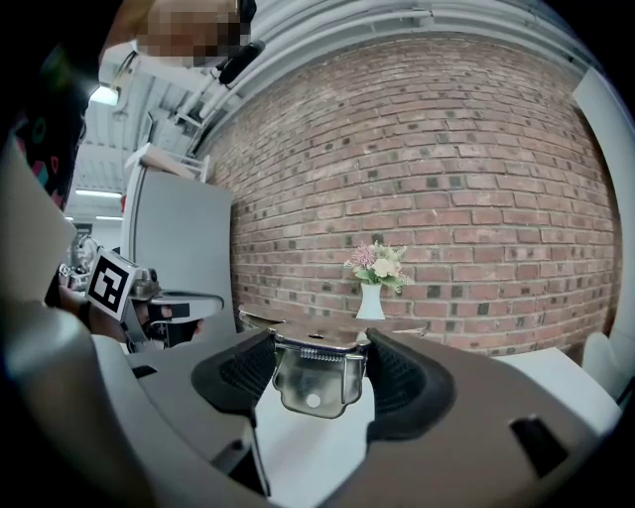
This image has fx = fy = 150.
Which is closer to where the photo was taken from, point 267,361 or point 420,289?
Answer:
point 267,361
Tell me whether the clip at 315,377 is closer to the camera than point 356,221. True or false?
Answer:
True
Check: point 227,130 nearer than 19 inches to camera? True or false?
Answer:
False
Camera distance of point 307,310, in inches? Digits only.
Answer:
25.7
